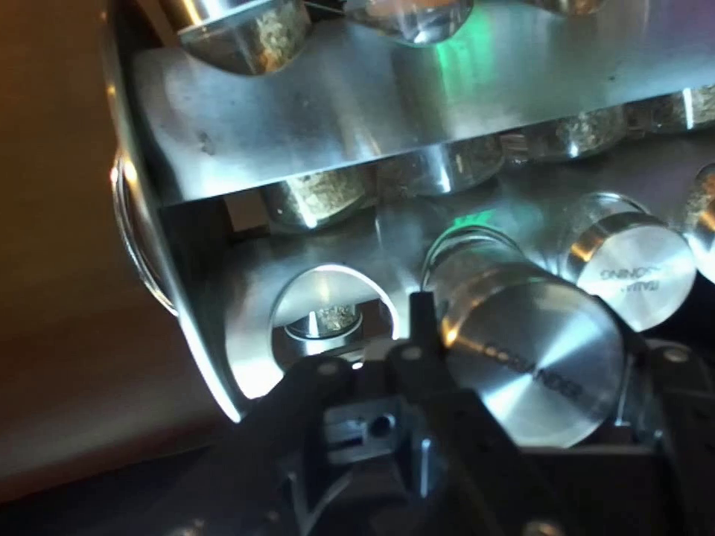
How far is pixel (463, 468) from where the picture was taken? Estimated at 3.2 inches.
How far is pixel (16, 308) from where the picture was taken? Estimated at 22.5 inches.
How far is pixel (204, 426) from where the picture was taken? Estimated at 24.9 inches.
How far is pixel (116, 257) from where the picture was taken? Estimated at 22.6 inches.
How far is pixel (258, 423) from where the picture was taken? Estimated at 4.0 inches.
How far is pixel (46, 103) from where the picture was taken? Estimated at 21.0 inches.
